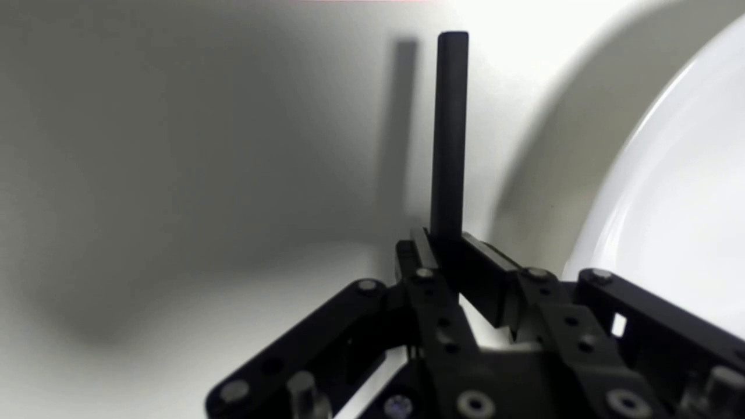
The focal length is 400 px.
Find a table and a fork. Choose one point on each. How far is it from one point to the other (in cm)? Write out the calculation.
Table: pixel (105, 372), depth ~ 19.4 cm
Fork: pixel (449, 134), depth ~ 14.4 cm
Difference in the image plane ~ 19.0 cm
Depth difference = 19.4 - 14.4 = 5.0 cm
Distance = sqrt(difference in the image plane**2 + depth difference**2) = sqrt(19.0**2 + 5.0**2) = 19.6 cm
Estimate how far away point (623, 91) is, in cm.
16.7
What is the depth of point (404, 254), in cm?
14.6
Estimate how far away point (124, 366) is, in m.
0.194
